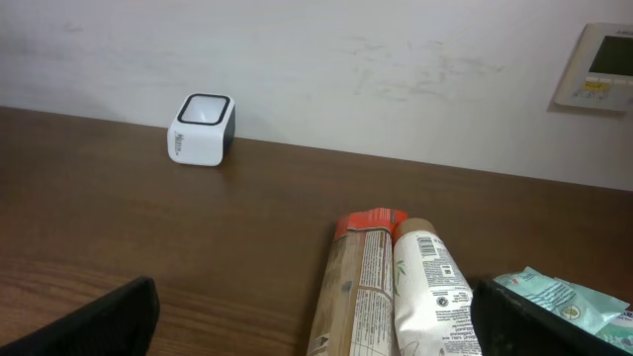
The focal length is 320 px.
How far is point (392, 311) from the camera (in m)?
0.24
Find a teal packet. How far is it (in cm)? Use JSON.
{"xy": [573, 303], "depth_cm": 24.5}
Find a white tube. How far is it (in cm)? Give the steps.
Location: (431, 291)
Edge pixels: (395, 294), (466, 283)
Size in the image = √((466 - 395)² + (294 - 283)²) = 72 px
Real size ≈ 5.4 cm
Distance = focal length · real size / size in the image = 320 · 5.4 / 72 = 24.0 cm
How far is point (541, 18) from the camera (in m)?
0.48
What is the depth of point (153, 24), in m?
0.58
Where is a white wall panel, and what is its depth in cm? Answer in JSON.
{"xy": [572, 93], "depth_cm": 51.7}
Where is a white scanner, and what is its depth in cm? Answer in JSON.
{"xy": [203, 129], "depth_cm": 51.5}
